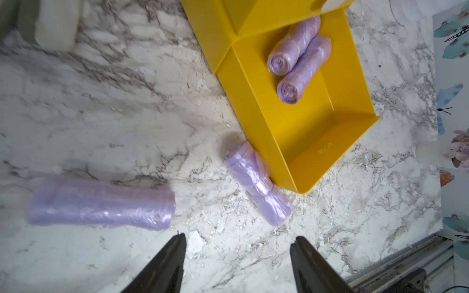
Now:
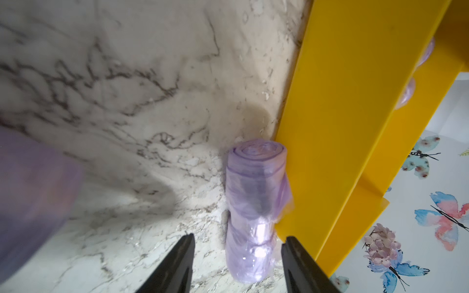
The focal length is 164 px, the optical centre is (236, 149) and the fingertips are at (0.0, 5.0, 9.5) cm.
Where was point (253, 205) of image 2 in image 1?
[246, 176]
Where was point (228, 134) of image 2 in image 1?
[220, 153]
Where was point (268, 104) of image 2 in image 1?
[231, 127]
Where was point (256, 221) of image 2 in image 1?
[254, 184]
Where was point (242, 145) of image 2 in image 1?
[228, 153]
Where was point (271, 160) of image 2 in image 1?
[237, 152]
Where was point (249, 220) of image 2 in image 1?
[251, 185]
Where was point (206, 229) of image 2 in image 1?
[241, 205]
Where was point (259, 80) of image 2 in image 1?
[219, 123]
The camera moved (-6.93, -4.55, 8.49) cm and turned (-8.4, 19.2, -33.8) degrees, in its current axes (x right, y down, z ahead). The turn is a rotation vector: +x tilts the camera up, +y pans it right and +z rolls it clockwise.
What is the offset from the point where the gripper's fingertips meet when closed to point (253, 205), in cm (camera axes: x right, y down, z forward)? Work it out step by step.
Match in image 1: (246, 176)
Lens distortion: small
Corrected for the turn = (246, 176) rotated by (8.4, -19.2, 33.8) degrees = (183, 138)
Disparity in x = 183 - 253 = -70 px
Pixels from centre = 183 - 236 = -53 px
Depth = (focal length · move right - pixels from centre · move ahead) / disparity = (164 · (-6.93) - (-53) · 8.49) / (-70) = (-1136.52 - (-449.97)) / (-70) = -686.55 / (-70) = 9.8 cm
Right of the camera ≈ 1.0 cm
Down from the camera ≈ 3.1 cm
From the fingertips = (right, down, depth) - fingertips = (1.0, 3.1, 9.8) - (0.0, 5.0, 9.5) = (1.0, -1.9, 0.3) cm
If I closed now, would that point be between the fingertips? maybe
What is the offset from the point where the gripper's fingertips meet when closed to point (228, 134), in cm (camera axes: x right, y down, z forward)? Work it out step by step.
Match in image 1: (220, 153)
Lens distortion: small
Corrected for the turn = (220, 153) rotated by (8.4, -19.2, 33.8) degrees = (171, 102)
Disparity in x = 171 - 228 = -57 px
Pixels from centre = 171 - 236 = -65 px
Depth = (focal length · move right - pixels from centre · move ahead) / disparity = (164 · (-6.93) - (-65) · 8.49) / (-57) = (-1136.52 - (-551.85)) / (-57) = -584.67 / (-57) = 10.3 cm
Right of the camera = (x - centre x) · depth / focal length = (228 - 236) · 10.3 / 164 = -0.5 cm
Down from the camera = (y - centre y) · depth / focal length = (134 - 149) · 10.3 / 164 = -0.9 cm
From the fingertips = (right, down, depth) - fingertips = (-0.5, -0.9, 10.3) - (0.0, 5.0, 9.5) = (-0.5, -5.9, 0.8) cm
If I closed now, would that point be between the fingertips? no
